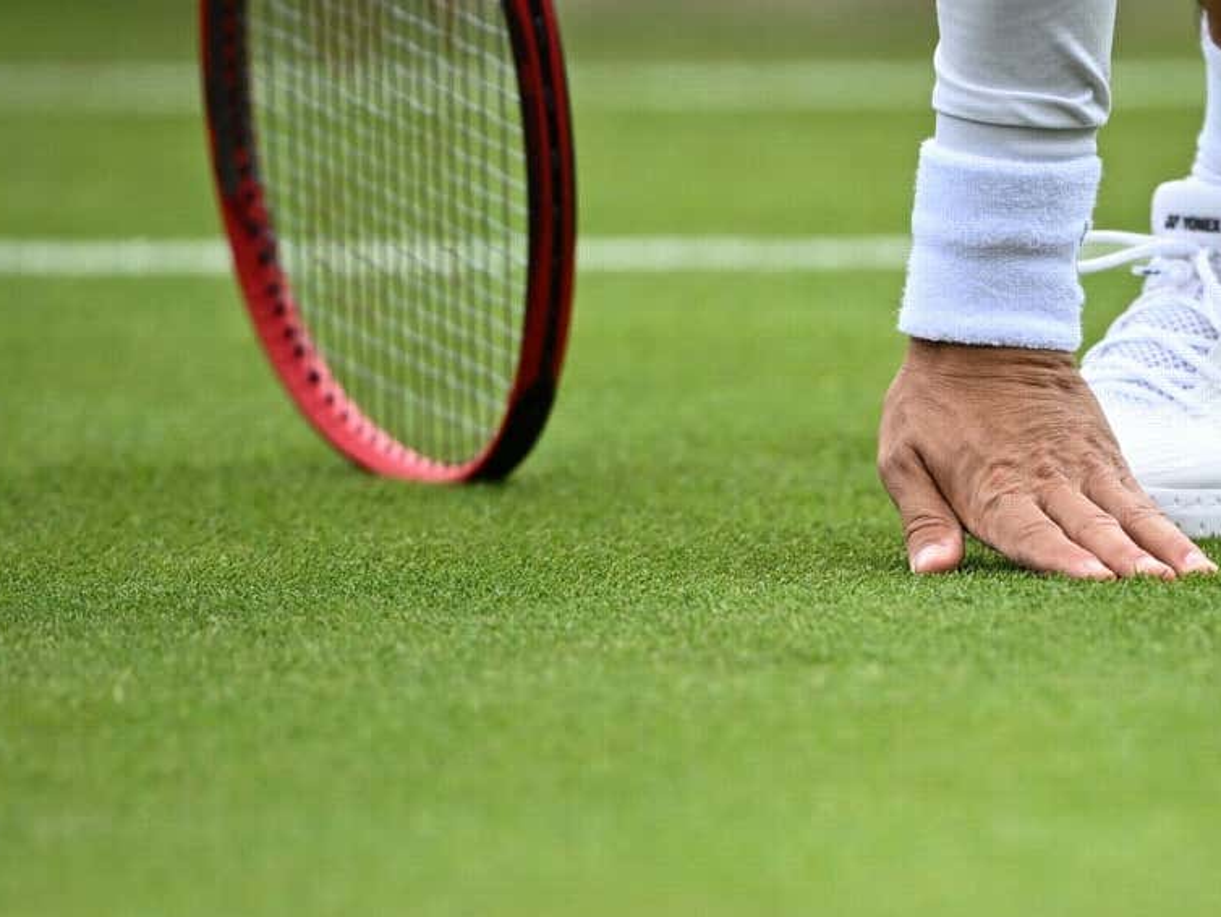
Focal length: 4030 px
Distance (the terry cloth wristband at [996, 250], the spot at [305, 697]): 0.36 metres
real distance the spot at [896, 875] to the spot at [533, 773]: 0.14 metres
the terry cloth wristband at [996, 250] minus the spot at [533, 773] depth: 0.26 metres
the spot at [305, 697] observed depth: 1.40 metres
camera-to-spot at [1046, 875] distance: 1.24 metres
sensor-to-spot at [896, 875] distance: 1.25 metres
